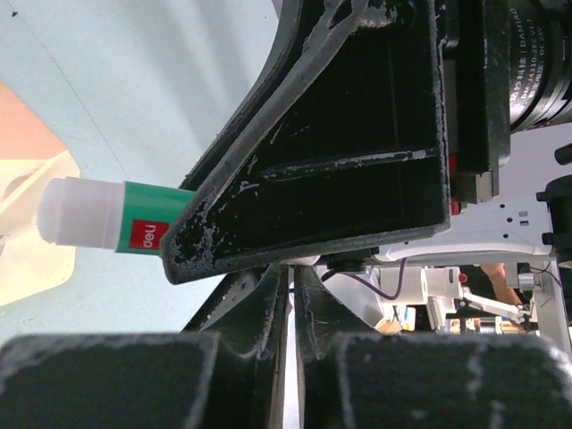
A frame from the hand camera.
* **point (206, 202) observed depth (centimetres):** 9.8
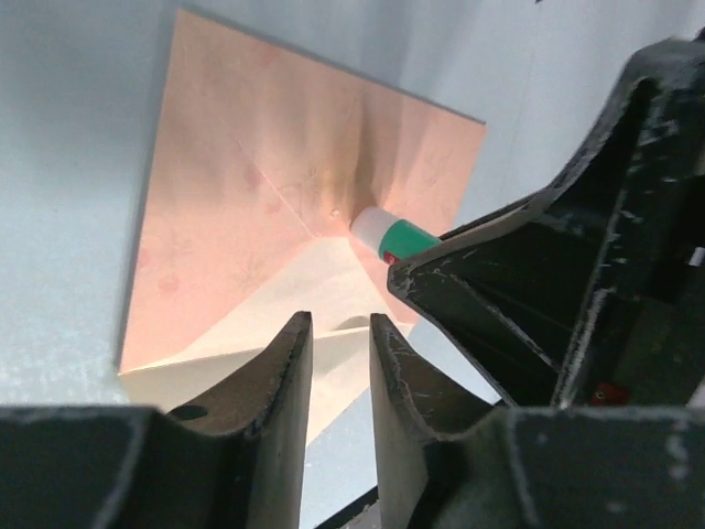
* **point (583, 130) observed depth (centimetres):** 31.2
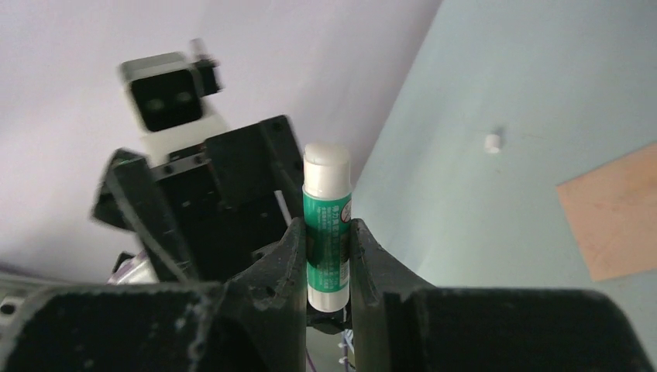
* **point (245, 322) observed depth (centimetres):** 4.0
